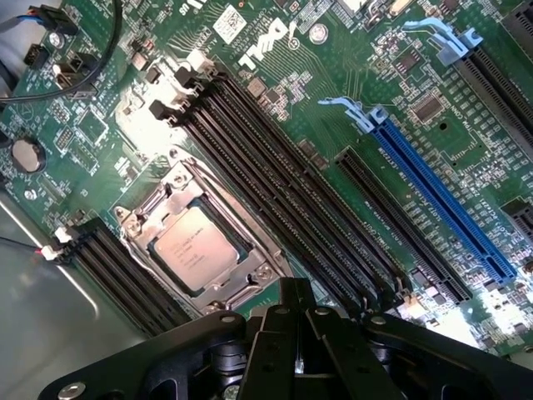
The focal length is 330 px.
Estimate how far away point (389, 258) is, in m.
0.160
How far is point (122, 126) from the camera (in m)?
0.182
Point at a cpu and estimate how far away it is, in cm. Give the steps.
Position in the image: (193, 248)
Edges: (170, 225), (217, 275)
Size in pixels = √((217 − 170)² + (275 − 225)²) = 69 px
Actual size ≈ 3.9 cm
Distance = focal length × actual size ÷ size in pixels = 330 × 3.9 ÷ 69 = 18.7 cm
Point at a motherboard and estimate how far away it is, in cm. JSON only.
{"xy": [333, 109], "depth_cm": 15.0}
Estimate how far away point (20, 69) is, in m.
0.206
